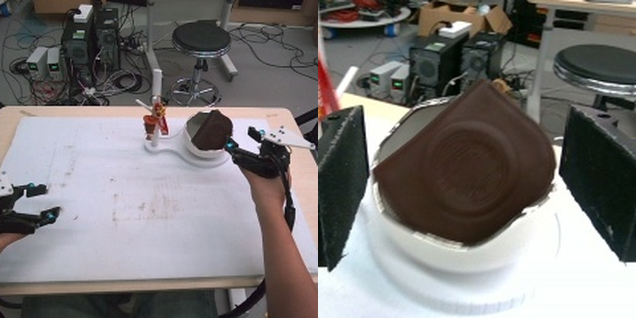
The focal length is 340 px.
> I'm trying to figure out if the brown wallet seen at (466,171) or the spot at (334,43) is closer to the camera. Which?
The brown wallet seen at (466,171) is in front.
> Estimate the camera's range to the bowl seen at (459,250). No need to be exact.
Estimated at 8 in.
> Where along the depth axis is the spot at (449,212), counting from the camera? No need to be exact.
Maybe 8 in.
